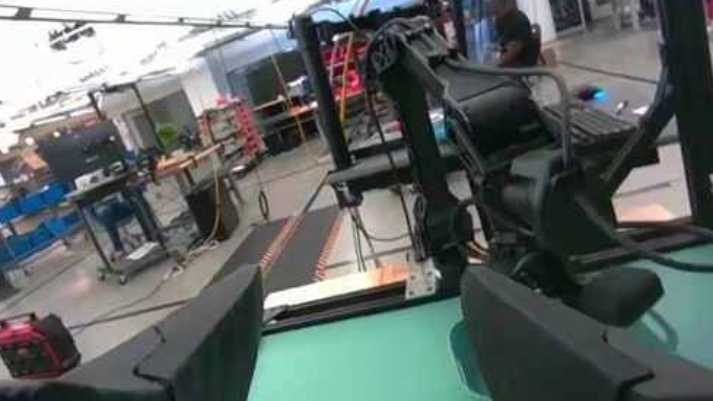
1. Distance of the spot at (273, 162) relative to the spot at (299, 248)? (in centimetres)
264
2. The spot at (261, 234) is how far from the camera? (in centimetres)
427
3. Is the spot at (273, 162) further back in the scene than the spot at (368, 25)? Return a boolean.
True
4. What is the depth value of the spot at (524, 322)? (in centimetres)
8
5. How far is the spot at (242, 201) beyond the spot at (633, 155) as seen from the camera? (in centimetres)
458
